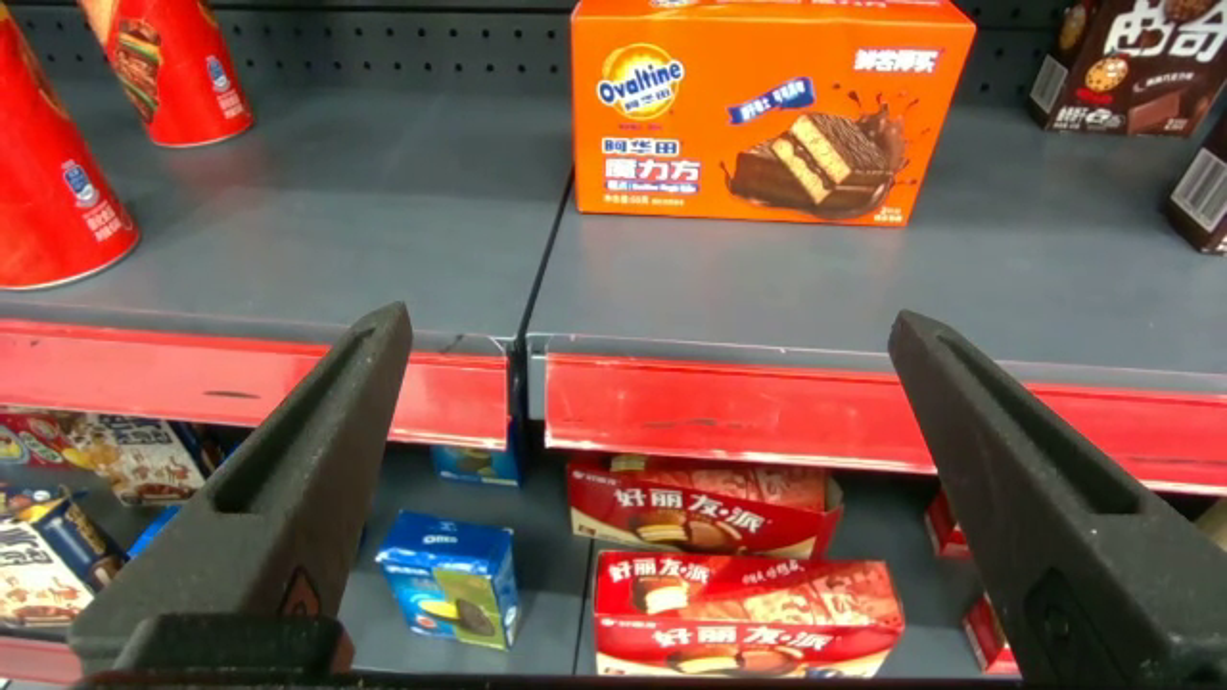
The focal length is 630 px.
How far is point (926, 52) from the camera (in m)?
0.261
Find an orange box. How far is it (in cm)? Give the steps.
Pixel: (769, 115)
Opposite edges: (572, 114), (948, 114)
Size in pixels = 948 - 572 = 376 px
Physical size ≈ 16.7 cm
Depth = focal length * physical size / size in pixels = 630 * 16.7 / 376 = 28.0 cm
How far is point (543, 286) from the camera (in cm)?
28.3
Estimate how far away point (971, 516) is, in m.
0.096
